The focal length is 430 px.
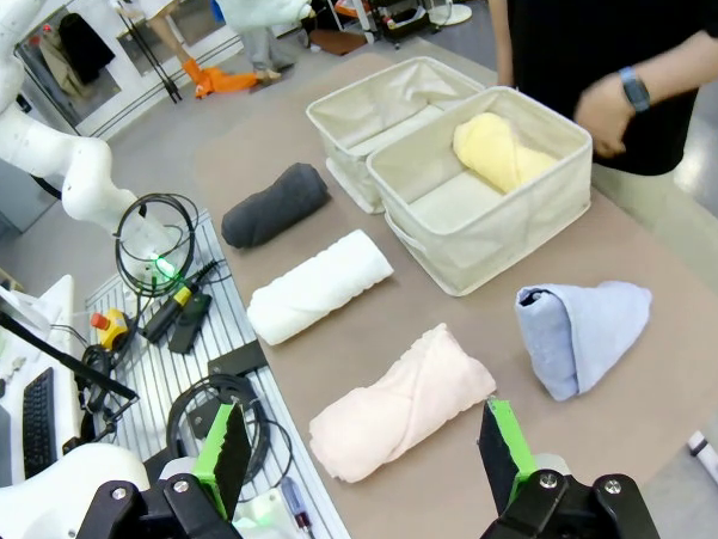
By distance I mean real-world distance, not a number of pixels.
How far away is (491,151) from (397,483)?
505 mm

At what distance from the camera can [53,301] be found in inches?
43.65

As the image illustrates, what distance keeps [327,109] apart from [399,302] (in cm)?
41.3

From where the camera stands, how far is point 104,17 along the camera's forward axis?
10.018ft

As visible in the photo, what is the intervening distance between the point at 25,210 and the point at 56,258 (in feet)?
4.186

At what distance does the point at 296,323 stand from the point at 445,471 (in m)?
0.296

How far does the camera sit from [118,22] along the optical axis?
316.4cm

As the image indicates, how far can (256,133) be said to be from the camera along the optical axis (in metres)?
1.061

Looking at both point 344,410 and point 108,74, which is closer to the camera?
point 344,410

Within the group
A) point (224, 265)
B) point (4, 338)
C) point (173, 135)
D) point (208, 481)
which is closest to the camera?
point (208, 481)

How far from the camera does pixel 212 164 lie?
3.432 feet

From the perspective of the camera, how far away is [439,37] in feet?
9.471

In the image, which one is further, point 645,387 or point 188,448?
point 188,448

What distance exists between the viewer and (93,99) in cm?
352.1

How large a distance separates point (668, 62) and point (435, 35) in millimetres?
2889

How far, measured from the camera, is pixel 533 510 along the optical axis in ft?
0.265

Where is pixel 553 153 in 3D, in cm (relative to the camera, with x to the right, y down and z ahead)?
(30.6, -18.5, 62.1)

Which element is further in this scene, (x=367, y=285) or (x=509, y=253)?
(x=367, y=285)

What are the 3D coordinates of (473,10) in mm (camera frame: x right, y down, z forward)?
(932, -2151, 3054)

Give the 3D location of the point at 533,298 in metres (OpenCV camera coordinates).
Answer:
(0.162, 0.026, 0.379)

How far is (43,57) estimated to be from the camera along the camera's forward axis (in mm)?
2945

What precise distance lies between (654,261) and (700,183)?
1606 mm

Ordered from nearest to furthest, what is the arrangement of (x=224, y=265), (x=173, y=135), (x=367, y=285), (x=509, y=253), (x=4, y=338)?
(x=509, y=253) < (x=367, y=285) < (x=224, y=265) < (x=4, y=338) < (x=173, y=135)
